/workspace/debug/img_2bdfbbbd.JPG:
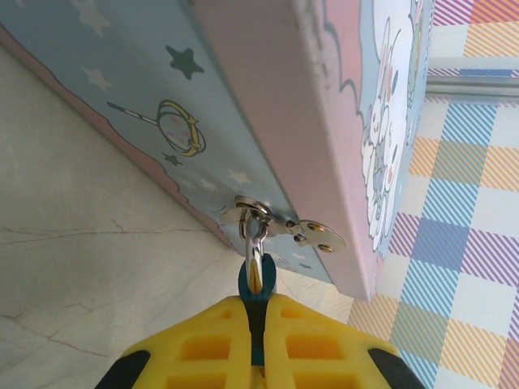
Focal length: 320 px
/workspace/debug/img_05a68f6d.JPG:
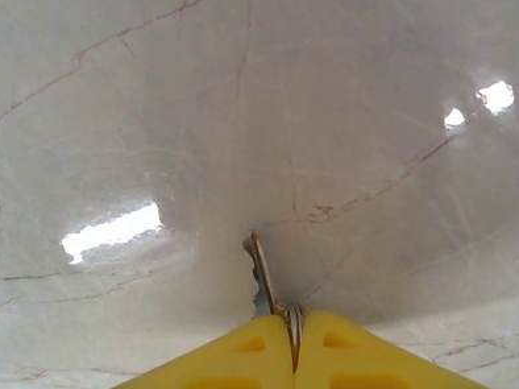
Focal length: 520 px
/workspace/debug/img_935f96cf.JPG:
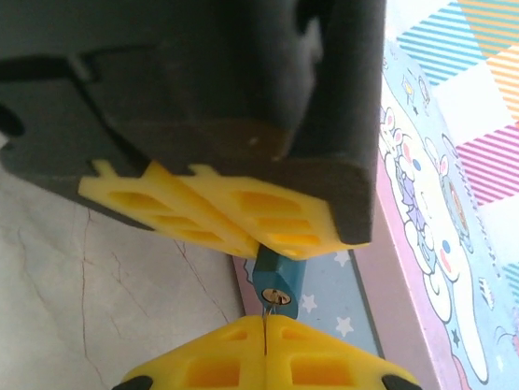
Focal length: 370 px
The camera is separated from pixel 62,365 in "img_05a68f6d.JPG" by 0.11 m.
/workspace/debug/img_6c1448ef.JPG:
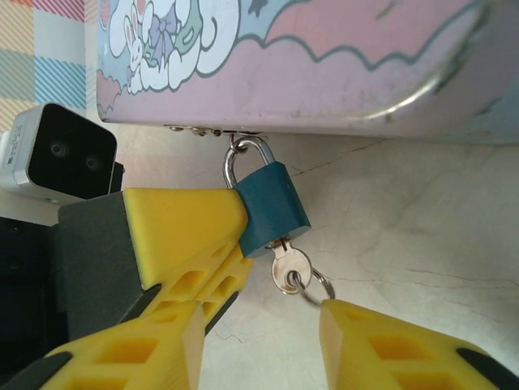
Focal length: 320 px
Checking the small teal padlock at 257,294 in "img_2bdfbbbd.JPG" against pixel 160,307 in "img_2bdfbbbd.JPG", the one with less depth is the small teal padlock at 257,294 in "img_2bdfbbbd.JPG".
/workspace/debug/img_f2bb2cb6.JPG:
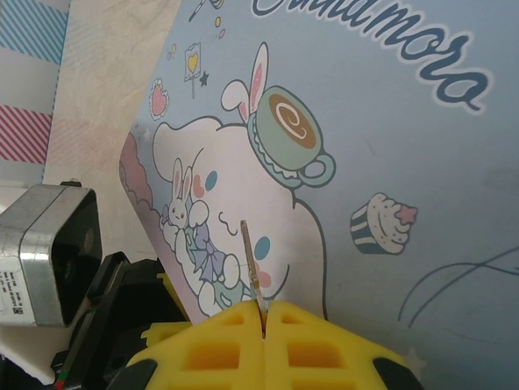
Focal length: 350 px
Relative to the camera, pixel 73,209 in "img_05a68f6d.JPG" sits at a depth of 0.09 m.
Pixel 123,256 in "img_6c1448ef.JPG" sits 0.09 m from the camera.
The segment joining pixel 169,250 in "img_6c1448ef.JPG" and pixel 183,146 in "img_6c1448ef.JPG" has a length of 0.18 m.
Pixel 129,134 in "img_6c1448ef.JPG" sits 0.37 m from the camera.
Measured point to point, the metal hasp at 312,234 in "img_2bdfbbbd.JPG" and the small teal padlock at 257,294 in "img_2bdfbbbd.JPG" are 0.02 m apart.
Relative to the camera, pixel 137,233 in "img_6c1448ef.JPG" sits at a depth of 0.09 m.
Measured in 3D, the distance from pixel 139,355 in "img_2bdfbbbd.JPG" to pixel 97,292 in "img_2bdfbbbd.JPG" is 0.06 m.
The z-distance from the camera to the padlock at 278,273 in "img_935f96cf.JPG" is 0.09 m.
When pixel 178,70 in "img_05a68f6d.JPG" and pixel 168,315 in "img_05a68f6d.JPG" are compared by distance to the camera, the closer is pixel 178,70 in "img_05a68f6d.JPG".
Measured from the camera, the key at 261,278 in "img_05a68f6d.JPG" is 0.09 m away.
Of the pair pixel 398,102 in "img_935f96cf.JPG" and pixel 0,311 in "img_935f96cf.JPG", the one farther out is pixel 398,102 in "img_935f96cf.JPG".
